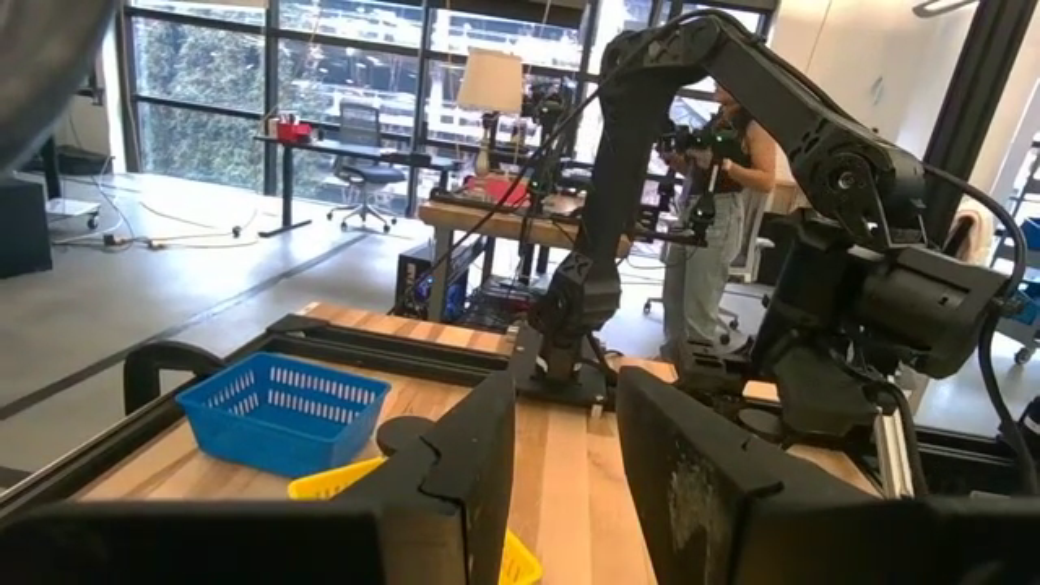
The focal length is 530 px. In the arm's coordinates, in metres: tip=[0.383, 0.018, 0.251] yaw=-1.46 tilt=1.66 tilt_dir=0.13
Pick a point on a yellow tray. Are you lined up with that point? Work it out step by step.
Yellow tray: at (319, 486)
Going straight down, the gripper lands: below the picture
Offset right in the picture ≈ -0.130 m
Offset up in the picture ≈ 0.225 m
Picture right, in the arm's axes = (cos(yaw), sin(yaw)) = (cos(-1.46), sin(-1.46)) = (0.111, -0.994)
Picture up, in the arm's axes = (-sin(yaw), cos(yaw)) = (0.994, 0.111)
Move = offset right × picture right + offset up × picture up = -0.130 × (0.111, -0.994) + 0.225 × (0.994, 0.111) = (0.209, 0.154) m
New position = tip + move = (0.383, 0.018) + (0.209, 0.154) = (0.592, 0.172) m
Length of the move = √(0.209² + 0.154²) = 0.260 m
Lined up (within 0.02 m)? 0.260 ≥ 0.02, so no
